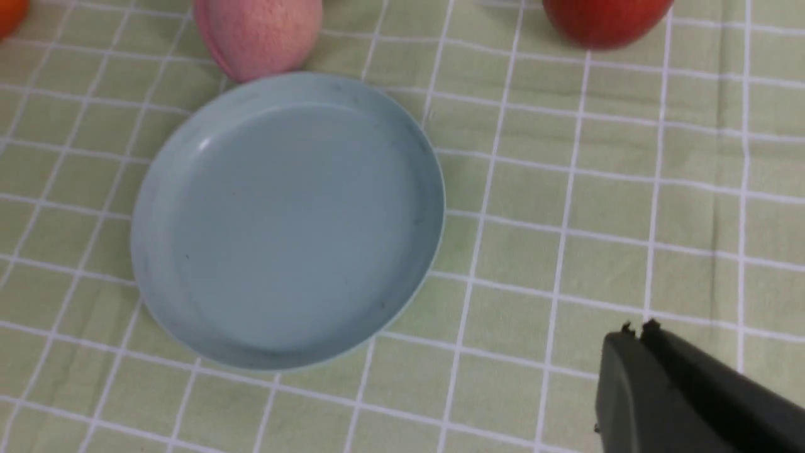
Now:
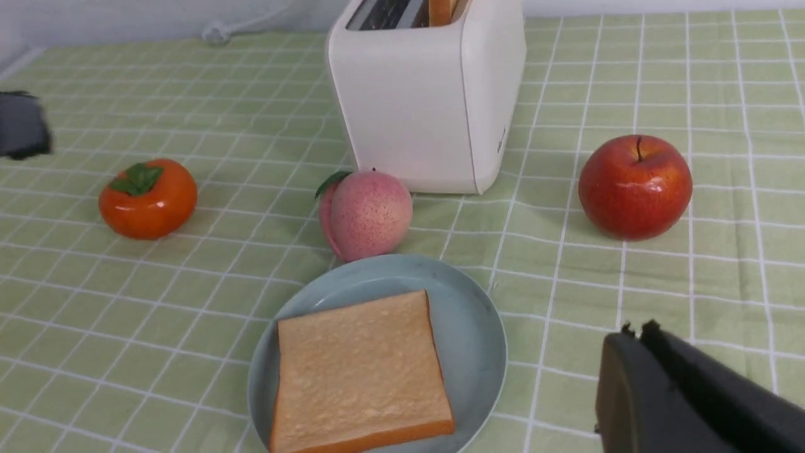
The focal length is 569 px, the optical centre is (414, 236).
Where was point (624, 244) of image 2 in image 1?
[587, 55]
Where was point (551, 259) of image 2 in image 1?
[500, 77]
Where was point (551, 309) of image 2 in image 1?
[497, 144]
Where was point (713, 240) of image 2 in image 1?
[693, 50]
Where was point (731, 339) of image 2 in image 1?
[700, 177]
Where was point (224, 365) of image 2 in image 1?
[103, 220]
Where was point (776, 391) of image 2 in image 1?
[742, 239]
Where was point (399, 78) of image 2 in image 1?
out of view
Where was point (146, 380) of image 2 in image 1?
[10, 242]
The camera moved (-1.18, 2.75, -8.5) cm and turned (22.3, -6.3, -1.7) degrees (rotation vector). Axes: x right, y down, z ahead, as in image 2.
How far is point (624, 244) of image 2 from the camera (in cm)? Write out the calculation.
Match in image 1: (587, 55)
Lens distortion: small
Corrected for the turn = (587, 55) rotated by (-22.3, 6.3, 1.7) degrees = (651, 286)
Shift in y = 286 − 244 = 42 px
Pixels from centre = 286 − 236 = 50 px
Depth = (focal length × move down − pixels from centre × move ahead) / shift = (569 × 2.75 − 50 × (-8.5)) / 42 = (1564.75 − (-425)) / 42 = 1989.75 / 42 = 47.4 cm
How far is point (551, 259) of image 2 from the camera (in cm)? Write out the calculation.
Match in image 1: (500, 77)
Lens distortion: small
Corrected for the turn = (500, 77) rotated by (-22.3, 6.3, 1.7) degrees = (564, 305)
Shift in y = 305 − 259 = 46 px
Pixels from centre = 305 − 236 = 69 px
Depth = (focal length × move down − pixels from centre × move ahead) / shift = (569 × 2.75 − 69 × (-8.5)) / 46 = (1564.75 − (-586.5)) / 46 = 2151.25 / 46 = 46.8 cm
